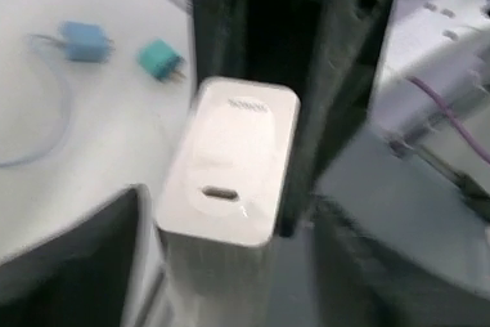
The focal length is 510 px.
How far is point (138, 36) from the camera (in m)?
0.674
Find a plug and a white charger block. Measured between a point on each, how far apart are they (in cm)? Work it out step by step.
Plug: pixel (86, 41), depth ≈ 57.7 cm
White charger block: pixel (217, 206), depth ≈ 12.3 cm
Offset across the image ≈ 22.0 cm
Depth offset = 57.7 − 12.3 = 45.4 cm
Straight-line distance = √(offset across the image² + depth offset²) = √(22.0² + 45.4²) = 50.4 cm
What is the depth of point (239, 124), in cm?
14.1
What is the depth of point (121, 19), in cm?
67.5
